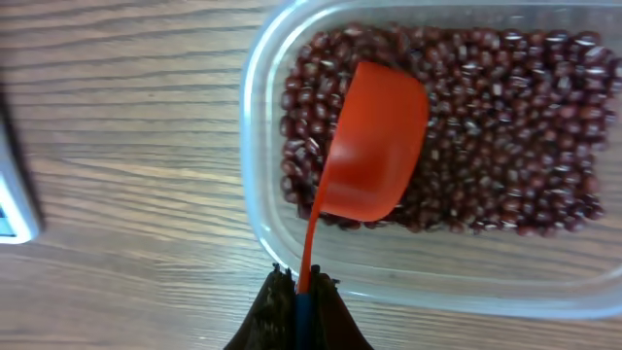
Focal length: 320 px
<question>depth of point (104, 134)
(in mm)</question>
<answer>200mm</answer>
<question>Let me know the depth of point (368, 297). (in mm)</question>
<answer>215mm</answer>
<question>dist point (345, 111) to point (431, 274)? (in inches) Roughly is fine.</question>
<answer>6in</answer>
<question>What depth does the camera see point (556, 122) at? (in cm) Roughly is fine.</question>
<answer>14cm</answer>
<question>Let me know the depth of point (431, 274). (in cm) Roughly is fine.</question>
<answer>20cm</answer>
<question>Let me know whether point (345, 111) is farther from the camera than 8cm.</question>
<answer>yes</answer>
